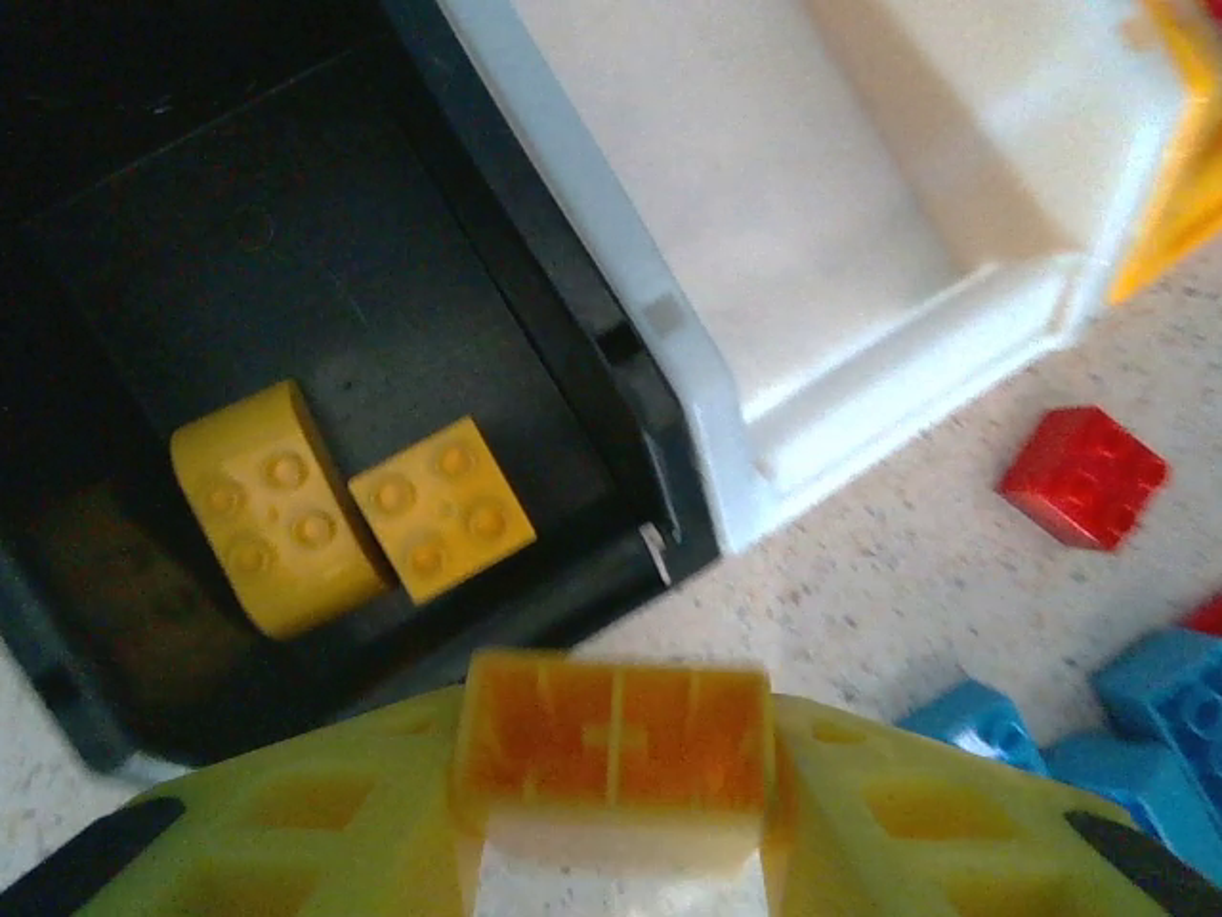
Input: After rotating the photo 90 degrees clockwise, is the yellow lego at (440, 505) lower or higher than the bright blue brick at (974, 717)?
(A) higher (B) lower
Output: A
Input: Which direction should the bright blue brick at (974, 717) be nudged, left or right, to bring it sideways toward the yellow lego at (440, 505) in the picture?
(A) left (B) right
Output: A
